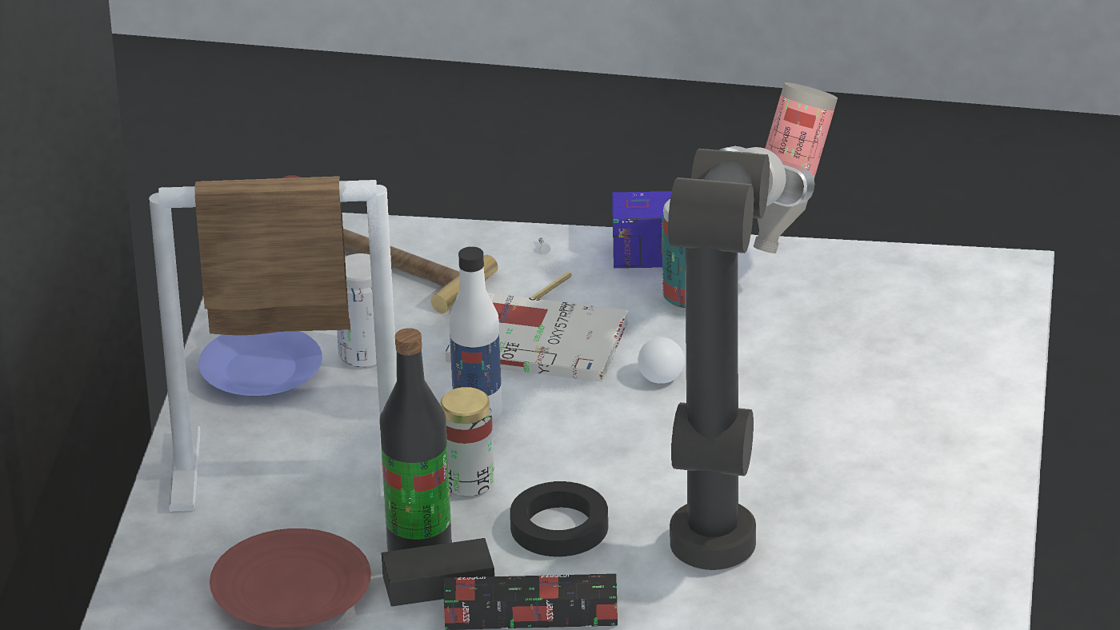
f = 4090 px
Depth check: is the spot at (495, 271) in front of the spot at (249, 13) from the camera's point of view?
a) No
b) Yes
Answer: b
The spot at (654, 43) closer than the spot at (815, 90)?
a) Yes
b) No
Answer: b
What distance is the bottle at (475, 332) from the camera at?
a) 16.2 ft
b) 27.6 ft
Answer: a
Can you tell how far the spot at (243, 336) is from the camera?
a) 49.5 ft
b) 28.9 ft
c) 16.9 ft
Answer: c
